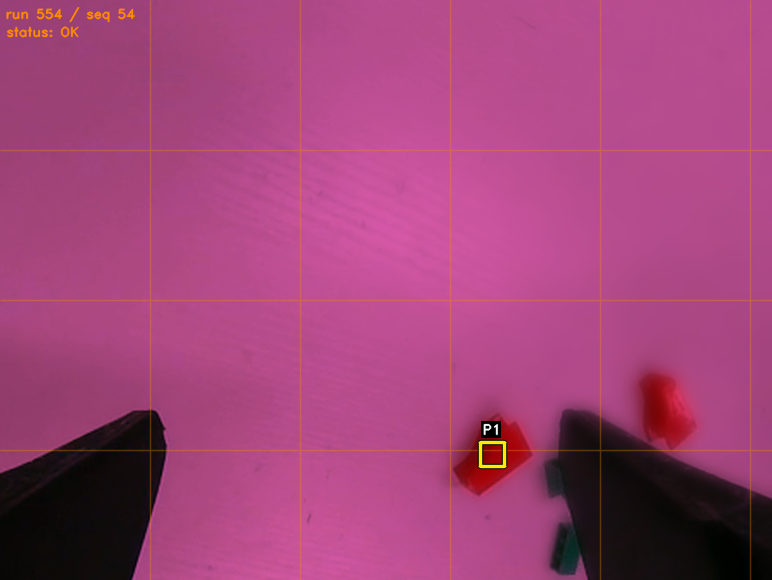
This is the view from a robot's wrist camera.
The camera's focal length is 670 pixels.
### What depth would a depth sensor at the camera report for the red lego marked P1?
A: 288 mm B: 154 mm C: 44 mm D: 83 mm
A

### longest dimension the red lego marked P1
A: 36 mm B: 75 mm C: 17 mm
A

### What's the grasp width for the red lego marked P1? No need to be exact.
22 mm

